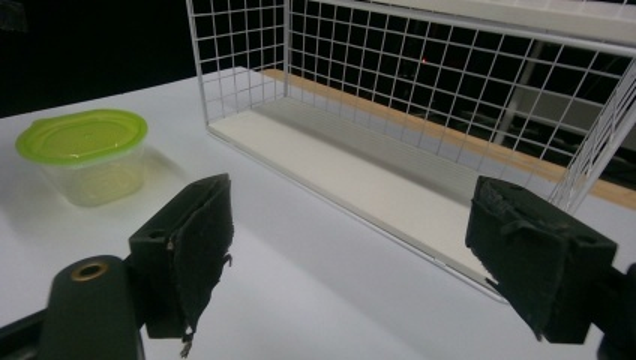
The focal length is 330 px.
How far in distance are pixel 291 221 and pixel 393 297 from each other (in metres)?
0.12

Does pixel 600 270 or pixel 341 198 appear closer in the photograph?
pixel 600 270

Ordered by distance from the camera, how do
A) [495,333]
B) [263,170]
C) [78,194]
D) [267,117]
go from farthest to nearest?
1. [267,117]
2. [263,170]
3. [78,194]
4. [495,333]

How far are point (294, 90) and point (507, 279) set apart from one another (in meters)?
0.52

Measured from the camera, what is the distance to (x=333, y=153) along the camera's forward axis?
0.40m

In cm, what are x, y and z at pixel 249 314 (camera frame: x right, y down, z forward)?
(-4.9, 9.7, 23.4)

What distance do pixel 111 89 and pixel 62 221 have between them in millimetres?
459

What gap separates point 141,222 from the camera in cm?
30.2

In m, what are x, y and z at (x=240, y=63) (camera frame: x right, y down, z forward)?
(-0.180, -0.273, 0.765)

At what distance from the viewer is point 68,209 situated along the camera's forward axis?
31.0 centimetres

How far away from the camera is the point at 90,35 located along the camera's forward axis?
1.961ft

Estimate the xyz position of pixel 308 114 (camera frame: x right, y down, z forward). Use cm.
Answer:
(-1.4, -9.7, 48.6)

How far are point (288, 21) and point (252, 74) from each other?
21.2 cm

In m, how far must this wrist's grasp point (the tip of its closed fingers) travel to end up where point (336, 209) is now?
0.23

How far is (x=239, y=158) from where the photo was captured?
1.329 ft

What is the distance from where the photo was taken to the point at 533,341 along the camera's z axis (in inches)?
9.08

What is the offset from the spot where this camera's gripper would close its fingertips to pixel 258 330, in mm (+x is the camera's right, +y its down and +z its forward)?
(-49, 98, 113)

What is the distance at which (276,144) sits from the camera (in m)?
0.41

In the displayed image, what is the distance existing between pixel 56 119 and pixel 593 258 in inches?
16.15

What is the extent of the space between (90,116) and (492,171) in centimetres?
46.1

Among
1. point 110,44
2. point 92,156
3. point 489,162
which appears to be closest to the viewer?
point 92,156

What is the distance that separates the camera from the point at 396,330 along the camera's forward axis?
0.23 meters

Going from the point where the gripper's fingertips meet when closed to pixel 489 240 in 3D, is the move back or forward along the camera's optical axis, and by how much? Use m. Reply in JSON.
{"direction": "back", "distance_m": 0.031}

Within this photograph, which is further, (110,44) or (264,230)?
(110,44)

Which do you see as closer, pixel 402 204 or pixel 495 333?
pixel 495 333

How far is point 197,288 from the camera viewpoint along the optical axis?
7.5 centimetres

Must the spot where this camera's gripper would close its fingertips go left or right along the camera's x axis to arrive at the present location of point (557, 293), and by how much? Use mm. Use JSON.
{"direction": "right", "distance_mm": 37}
